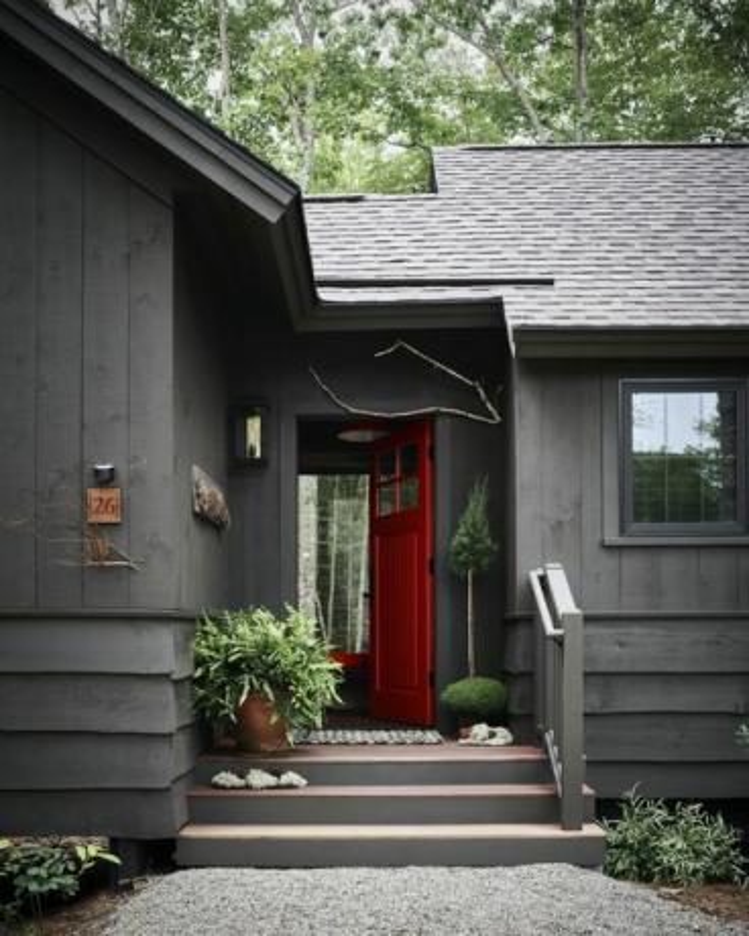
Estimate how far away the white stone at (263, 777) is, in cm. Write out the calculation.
Edges: (245, 779), (278, 779)
Physical size: about 16.1 cm
Size in pixels = 278 - 245 = 33 px
Focal length: about 1250 px
Depth = focal length * physical size / size in pixels = 1250 * 16.1 / 33 = 609.8 cm
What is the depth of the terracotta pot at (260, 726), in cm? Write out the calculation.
Edges: (259, 693), (259, 753)
Physical size: about 31.0 cm
Size in pixels = 753 - 693 = 60 px
Depth = focal length * physical size / size in pixels = 1250 * 31.0 / 60 = 645.8 cm
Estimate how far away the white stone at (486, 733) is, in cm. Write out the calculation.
Edges: (460, 733), (513, 736)
Physical size: about 29.7 cm
Size in pixels = sqrt((513 - 460)^2 + (736 - 733)^2) = 53 px
Depth = focal length * physical size / size in pixels = 1250 * 29.7 / 53 = 700.5 cm
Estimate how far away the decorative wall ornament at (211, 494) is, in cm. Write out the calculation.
Edges: (193, 466), (226, 528)
Physical size: about 38.1 cm
Size in pixels = sqrt((226 - 193)^2 + (528 - 466)^2) = 70 px
Depth = focal length * physical size / size in pixels = 1250 * 38.1 / 70 = 680.4 cm
